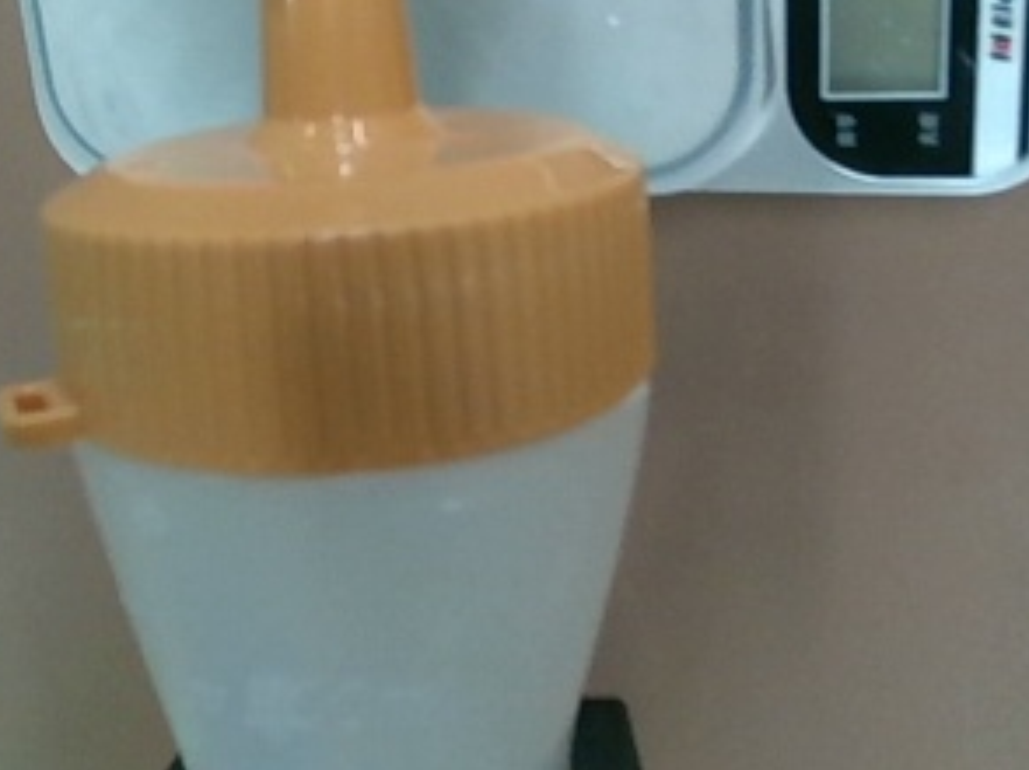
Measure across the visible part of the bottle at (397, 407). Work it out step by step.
True span ≈ 4.7 cm
Edge pixels: (58, 368), (638, 436)
Apparent span = √((638 - 58)² + (436 - 368)²) = 584 px
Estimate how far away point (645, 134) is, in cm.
23.9
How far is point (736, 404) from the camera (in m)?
0.288
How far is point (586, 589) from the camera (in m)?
0.119
